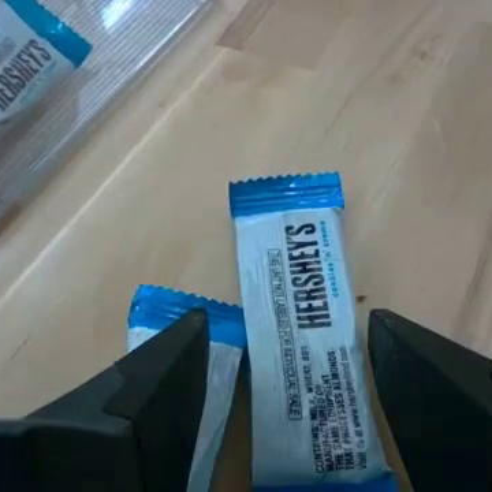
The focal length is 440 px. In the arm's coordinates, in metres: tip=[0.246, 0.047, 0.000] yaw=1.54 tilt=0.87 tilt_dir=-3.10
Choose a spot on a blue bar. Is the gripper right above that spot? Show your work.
Blue bar: pixel (299, 328)
Spot straight below the gripper: (290, 328)
Offset right in the picture ≈ 0.002 m
Offset up in the picture ≈ 0.000 m
Picture right, in the arm's axes = (cos(yaw), sin(yaw)) = (cos(1.54), sin(1.54)) = (0.031, 1.000)
Picture up, in the arm's axes = (-sin(yaw), cos(yaw)) = (-1.000, 0.031)
Move = offset right * picture right + offset up * picture up = 0.002 * (0.031, 1.000) + 0.000 * (-1.000, 0.031) = (0.000, 0.002) m
Target = tip + move = (0.246, 0.047) + (0.000, 0.002) = (0.246, 0.049) m
Length of the move = sqrt(0.000^2 + 0.002^2) = 0.002 m
Lined up (within 0.02 m)? 0.002 < 0.02, so yes
